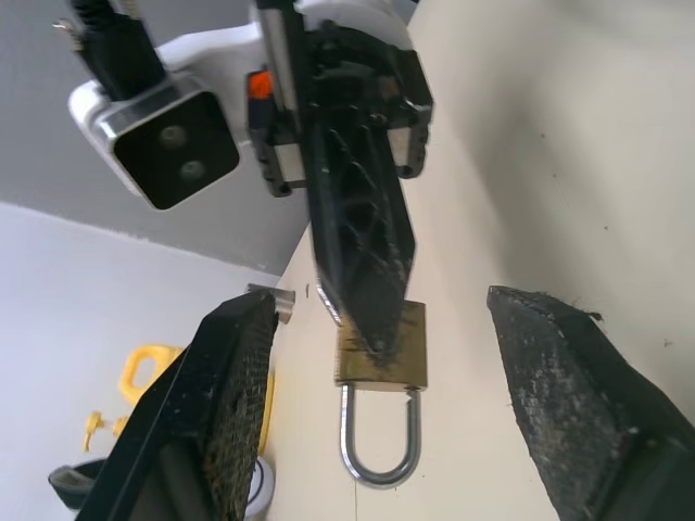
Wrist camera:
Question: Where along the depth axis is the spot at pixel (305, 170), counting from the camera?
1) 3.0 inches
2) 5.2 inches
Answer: 2

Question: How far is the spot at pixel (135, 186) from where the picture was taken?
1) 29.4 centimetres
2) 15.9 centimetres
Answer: 2

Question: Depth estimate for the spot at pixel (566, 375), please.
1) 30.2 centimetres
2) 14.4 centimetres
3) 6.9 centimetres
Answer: 3

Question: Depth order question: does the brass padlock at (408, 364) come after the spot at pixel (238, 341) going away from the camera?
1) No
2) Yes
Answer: 2

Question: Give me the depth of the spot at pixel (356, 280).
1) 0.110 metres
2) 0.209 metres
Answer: 1

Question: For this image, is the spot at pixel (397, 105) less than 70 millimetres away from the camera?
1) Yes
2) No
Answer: 2

